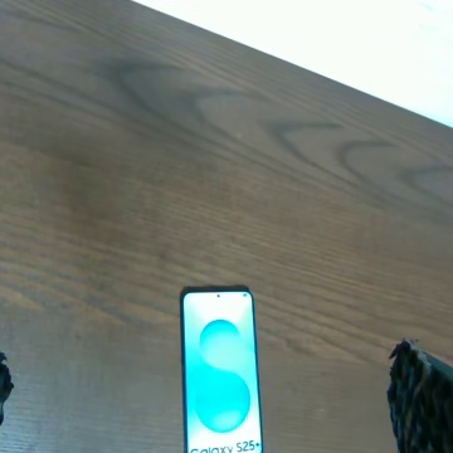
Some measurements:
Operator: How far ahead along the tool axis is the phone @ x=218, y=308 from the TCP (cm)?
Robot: About 25.1 centimeters
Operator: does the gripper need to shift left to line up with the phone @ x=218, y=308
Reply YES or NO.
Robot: NO
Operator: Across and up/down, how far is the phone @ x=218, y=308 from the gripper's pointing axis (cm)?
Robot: Right: 1.4 centimeters and down: 17.4 centimeters
